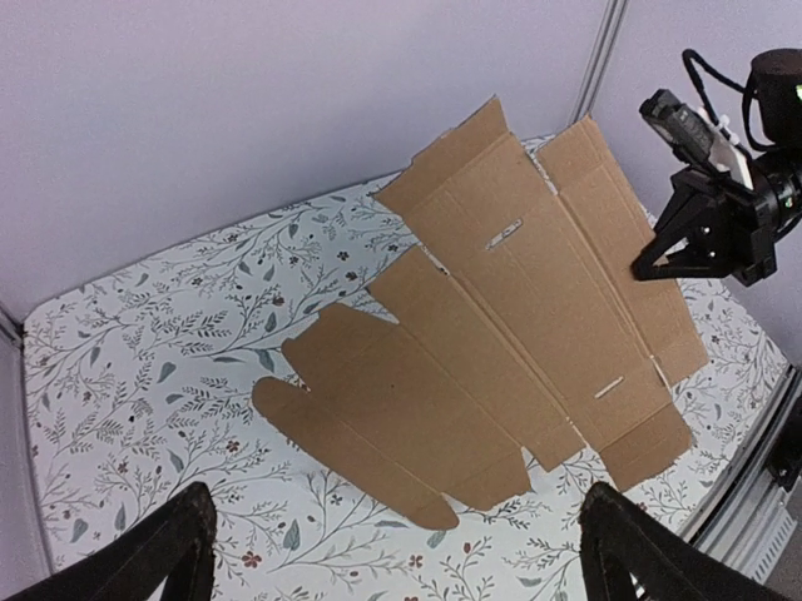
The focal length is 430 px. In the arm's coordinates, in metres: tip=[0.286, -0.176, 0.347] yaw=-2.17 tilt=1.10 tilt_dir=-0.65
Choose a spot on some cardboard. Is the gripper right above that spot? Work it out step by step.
Cardboard: at (535, 347)
Spot straight below the gripper: (363, 562)
Error right in the image ≈ 0.113 m
Error up in the image ≈ 0.138 m
Image right, in the arm's axes = (cos(yaw), sin(yaw)) = (cos(-2.17), sin(-2.17)) = (-0.564, -0.826)
Image up, in the arm's axes = (-sin(yaw), cos(yaw)) = (0.826, -0.564)
Move = error right × image right + error up × image up = 0.113 × (-0.564, -0.826) + 0.138 × (0.826, -0.564) = (0.050, -0.171) m
New position = tip + move = (0.286, -0.176) + (0.050, -0.171) = (0.336, -0.347) m
Distance to move = √(0.050² + (-0.171)²) = 0.178 m
Lined up (within 0.02 m)? 0.178 ≥ 0.02, so no
